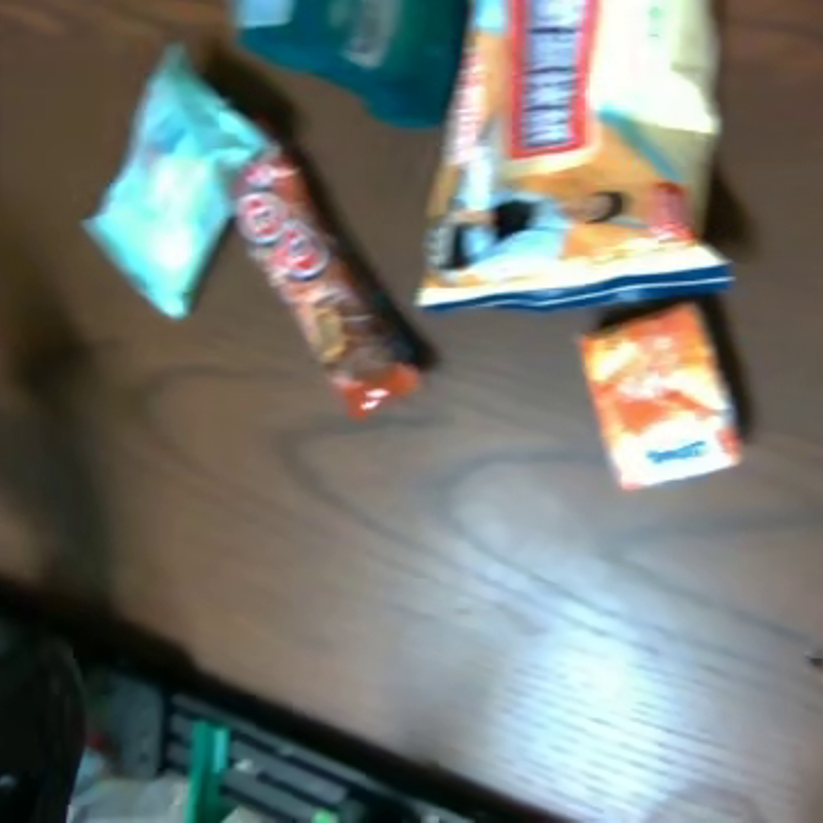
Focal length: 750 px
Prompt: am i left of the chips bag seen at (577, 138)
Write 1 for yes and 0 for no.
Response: 1

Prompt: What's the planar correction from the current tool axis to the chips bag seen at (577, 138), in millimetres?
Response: 61 mm right / 44 mm up

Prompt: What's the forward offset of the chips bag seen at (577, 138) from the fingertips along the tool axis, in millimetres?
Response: 269 mm

